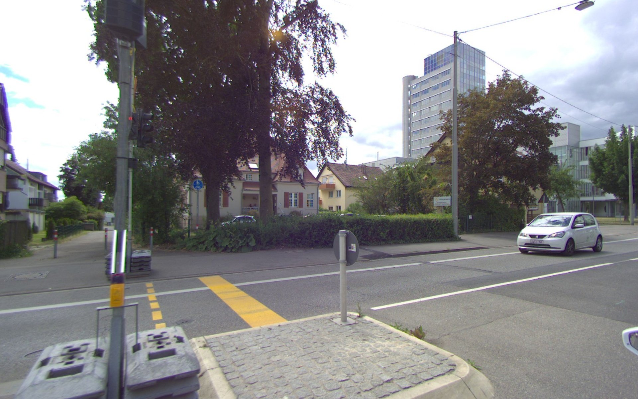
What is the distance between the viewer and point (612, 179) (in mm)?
37924

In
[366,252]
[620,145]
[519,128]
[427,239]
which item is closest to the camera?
[366,252]

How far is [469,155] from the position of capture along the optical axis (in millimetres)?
21247

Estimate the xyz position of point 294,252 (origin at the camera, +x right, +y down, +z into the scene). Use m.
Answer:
(-0.93, 1.65, 11.11)

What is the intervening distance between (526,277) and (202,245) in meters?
10.9

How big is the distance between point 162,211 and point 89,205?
48535 millimetres

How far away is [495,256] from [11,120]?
3027 cm

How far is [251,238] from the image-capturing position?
1208 cm

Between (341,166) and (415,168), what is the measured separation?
30.9m

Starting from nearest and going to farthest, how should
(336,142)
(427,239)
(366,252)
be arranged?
1. (366,252)
2. (427,239)
3. (336,142)

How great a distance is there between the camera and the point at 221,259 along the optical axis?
387 inches

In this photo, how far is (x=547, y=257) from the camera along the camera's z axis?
10084mm

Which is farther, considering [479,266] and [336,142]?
[336,142]

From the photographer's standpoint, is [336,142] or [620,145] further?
[620,145]

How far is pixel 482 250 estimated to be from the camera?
1236 centimetres

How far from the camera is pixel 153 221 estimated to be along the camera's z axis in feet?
47.0

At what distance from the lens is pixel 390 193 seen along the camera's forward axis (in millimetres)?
34448

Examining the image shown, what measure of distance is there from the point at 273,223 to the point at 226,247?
213cm

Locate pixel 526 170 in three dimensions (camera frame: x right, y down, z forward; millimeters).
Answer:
(12556, -1875, 20059)

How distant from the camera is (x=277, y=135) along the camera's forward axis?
49.0ft

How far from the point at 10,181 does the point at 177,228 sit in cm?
2258

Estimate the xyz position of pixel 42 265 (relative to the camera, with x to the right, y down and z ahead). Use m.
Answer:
(-7.02, 1.54, 8.23)

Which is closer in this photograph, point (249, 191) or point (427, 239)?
point (427, 239)
